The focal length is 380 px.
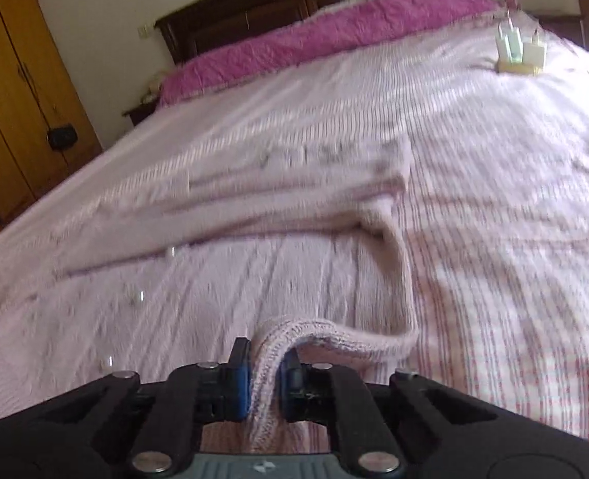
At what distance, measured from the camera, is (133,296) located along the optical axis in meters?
0.335

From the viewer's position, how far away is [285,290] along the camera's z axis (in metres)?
0.284

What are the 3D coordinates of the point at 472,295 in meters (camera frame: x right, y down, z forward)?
(0.108, 0.033, 0.213)

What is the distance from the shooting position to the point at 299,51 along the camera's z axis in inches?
59.26

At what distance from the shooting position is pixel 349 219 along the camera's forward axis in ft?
1.071

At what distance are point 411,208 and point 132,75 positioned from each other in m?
2.633

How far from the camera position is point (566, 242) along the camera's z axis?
0.728ft

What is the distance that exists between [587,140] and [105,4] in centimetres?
280.5

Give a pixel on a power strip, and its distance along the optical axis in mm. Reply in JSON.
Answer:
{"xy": [517, 56], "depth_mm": 686}

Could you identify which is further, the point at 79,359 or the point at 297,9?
the point at 297,9

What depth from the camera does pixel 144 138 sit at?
1202 millimetres

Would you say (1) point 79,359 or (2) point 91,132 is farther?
(2) point 91,132

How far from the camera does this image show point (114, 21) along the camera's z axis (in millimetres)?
2131

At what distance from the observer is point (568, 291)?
18.8cm

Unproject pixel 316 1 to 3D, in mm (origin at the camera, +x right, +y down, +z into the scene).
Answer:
(143, -1333, 1855)

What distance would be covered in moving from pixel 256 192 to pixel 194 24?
7.017ft

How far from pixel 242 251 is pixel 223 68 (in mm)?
1499

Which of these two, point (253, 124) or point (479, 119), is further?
point (253, 124)
